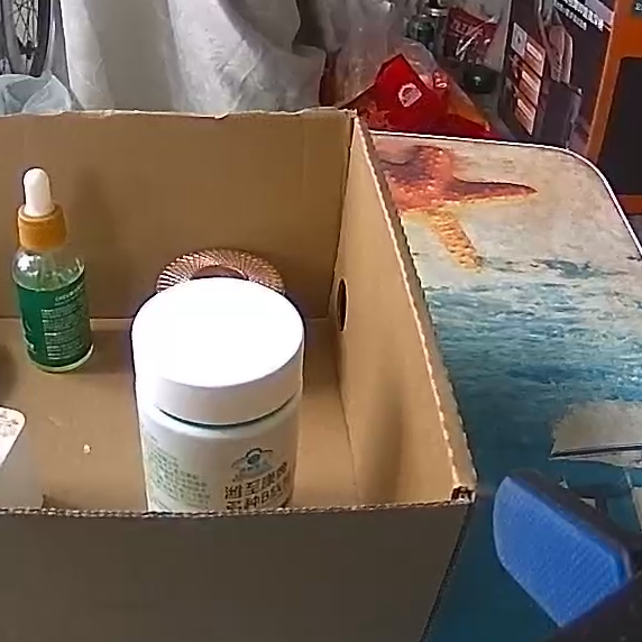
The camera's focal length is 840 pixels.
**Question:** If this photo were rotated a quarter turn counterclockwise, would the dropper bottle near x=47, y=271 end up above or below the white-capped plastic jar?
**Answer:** Below.

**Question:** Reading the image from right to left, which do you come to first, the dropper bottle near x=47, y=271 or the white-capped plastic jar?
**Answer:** The white-capped plastic jar.

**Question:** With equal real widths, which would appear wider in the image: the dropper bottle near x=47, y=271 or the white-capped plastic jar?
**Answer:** The white-capped plastic jar.

